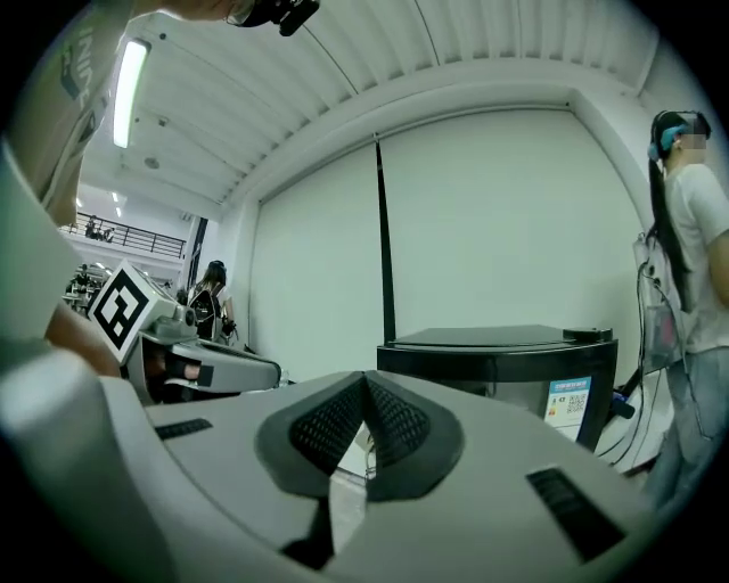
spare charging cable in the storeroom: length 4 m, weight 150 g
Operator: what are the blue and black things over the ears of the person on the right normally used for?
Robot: listening to audio or blocking noise
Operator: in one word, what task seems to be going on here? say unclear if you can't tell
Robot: unclear
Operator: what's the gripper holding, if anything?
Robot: the dark tips are closed together and don't clearly seem to be holding anything.
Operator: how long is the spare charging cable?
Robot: 4 m
Operator: 0.29 ft — is the fridge near x=514, y=362 closer than that to the camera?
Robot: No.
